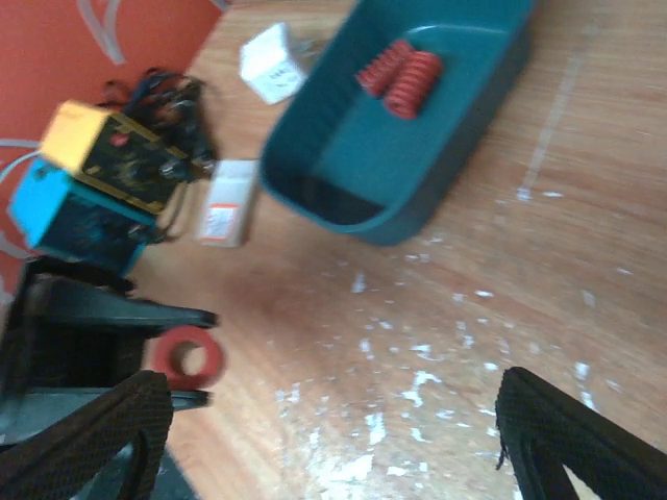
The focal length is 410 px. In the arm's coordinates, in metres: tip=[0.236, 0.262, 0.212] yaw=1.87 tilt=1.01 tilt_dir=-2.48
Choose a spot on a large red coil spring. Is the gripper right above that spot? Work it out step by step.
Large red coil spring: at (411, 89)
Where the gripper would land: (493, 421)
Gap right in the picture ≈ -0.019 m
Gap up in the picture ≈ 0.260 m
Picture right, in the arm's axes = (cos(yaw), sin(yaw)) = (cos(1.87), sin(1.87)) = (-0.295, 0.956)
Picture up, in the arm's axes = (-sin(yaw), cos(yaw)) = (-0.956, -0.295)
Move = gap right × picture right + gap up × picture up = -0.019 × (-0.295, 0.956) + 0.260 × (-0.956, -0.295) = (-0.243, -0.095) m
New position = tip + move = (0.236, 0.262) + (-0.243, -0.095) = (-0.007, 0.167) m
Distance to move = √((-0.243)² + (-0.095)²) = 0.261 m
Lined up (within 0.02 m)? 0.261 ≥ 0.02, so no
